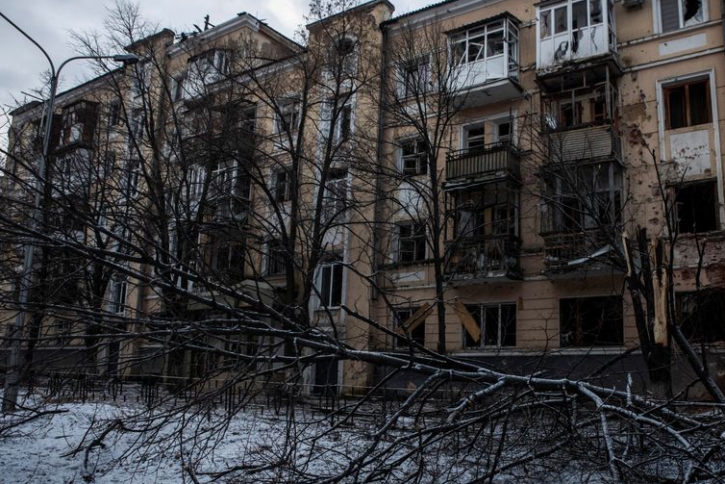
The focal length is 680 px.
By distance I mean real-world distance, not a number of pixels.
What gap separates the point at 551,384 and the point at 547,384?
0.12 ft

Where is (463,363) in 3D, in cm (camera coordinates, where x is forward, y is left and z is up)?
(702, -105, -125)

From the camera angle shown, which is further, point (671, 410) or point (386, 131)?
point (386, 131)

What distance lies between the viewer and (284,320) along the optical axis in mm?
6324

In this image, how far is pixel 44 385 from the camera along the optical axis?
27.6ft

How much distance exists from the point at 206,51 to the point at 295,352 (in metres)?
16.5

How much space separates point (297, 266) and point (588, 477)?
3483 mm

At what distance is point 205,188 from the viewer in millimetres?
18460

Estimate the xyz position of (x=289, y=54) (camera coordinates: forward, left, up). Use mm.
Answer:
(24303, 2596, 6709)

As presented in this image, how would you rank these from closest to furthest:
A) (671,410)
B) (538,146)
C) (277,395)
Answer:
(671,410) < (277,395) < (538,146)

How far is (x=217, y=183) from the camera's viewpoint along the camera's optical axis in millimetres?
20584

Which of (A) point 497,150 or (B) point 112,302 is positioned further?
(A) point 497,150

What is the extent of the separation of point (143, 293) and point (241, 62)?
10185 mm

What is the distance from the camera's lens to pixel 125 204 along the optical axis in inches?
291

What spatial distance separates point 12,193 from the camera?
1759 centimetres

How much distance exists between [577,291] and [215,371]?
13.3 meters

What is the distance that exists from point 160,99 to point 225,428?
2132cm

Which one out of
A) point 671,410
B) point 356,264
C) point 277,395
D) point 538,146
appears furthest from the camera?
point 356,264

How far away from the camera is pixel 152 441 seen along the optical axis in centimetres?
634

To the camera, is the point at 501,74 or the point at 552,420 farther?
the point at 501,74

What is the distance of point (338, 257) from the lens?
20842 millimetres

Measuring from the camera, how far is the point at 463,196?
20.1m

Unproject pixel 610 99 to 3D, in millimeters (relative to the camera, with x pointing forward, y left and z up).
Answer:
(17584, -6441, 3702)
